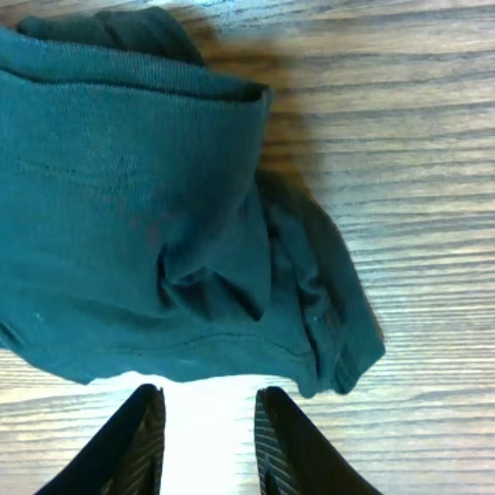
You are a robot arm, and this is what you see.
(1) How far ahead of your fingertips is the cloth at 57,136, counting only the way the gripper faces, in centimeters? A rough figure will do.
Solution: 7
(2) Within 3.1 cm, is the end effector aimed at the cloth at 57,136? (Y/N)
Solution: N
